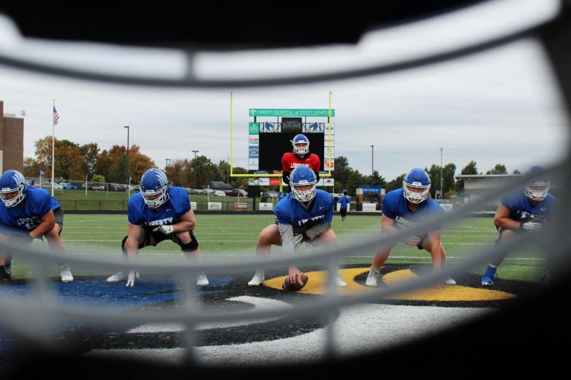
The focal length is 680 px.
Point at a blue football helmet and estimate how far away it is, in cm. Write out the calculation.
Location: (154, 188)
Opposite edges: (153, 168), (155, 208)
Apparent span = √((155 − 153)² + (208 − 168)²) = 40 px
Actual span ≈ 28.1 cm
Distance = focal length × actual span ÷ apparent span = 680 × 28.1 ÷ 40 = 477.7 cm
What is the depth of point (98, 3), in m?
2.70
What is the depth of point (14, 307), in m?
2.64
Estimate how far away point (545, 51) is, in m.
2.50
